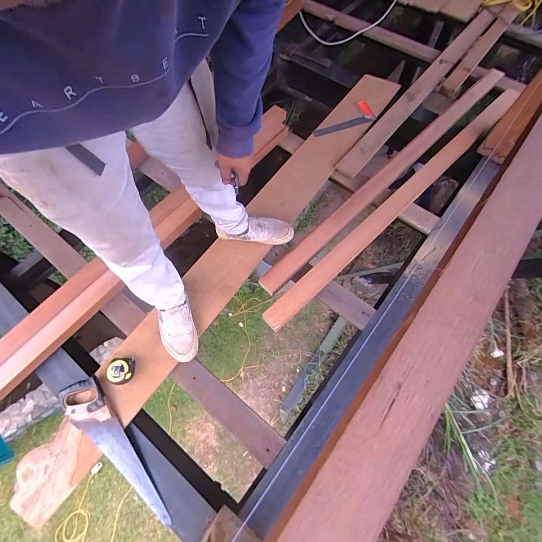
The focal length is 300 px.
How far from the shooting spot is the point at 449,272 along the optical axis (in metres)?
0.367

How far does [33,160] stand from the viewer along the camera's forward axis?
422mm

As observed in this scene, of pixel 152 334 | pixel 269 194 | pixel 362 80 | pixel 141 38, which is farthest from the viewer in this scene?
pixel 362 80

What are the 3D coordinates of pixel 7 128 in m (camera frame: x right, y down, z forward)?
(-0.220, -0.119, 0.248)

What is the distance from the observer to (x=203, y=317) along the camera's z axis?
0.984 meters

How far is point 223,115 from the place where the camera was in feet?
1.735

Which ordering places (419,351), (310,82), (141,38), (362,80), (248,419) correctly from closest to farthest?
(141,38)
(419,351)
(248,419)
(362,80)
(310,82)

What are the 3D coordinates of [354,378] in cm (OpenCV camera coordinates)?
(25.9, 33.3, 92.3)

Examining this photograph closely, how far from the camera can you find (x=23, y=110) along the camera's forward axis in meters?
0.244

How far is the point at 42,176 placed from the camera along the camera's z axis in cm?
44.4

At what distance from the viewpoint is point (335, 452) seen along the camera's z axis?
0.950 ft

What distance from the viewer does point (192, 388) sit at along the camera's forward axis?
35.73 inches

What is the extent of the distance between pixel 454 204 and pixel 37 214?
5.556 ft

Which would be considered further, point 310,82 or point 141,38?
point 310,82

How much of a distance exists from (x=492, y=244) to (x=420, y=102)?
54.85 inches

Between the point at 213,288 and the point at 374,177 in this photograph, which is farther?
the point at 374,177

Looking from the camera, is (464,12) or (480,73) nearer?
(480,73)

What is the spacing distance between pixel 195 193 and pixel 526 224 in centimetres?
72.2

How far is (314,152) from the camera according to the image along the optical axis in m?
1.292

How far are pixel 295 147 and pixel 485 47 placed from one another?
122.0 centimetres

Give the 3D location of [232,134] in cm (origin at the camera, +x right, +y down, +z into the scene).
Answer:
(-7.1, -25.2, 54.9)

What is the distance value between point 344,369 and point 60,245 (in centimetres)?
111.9

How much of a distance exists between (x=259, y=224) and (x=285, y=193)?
23.7 centimetres
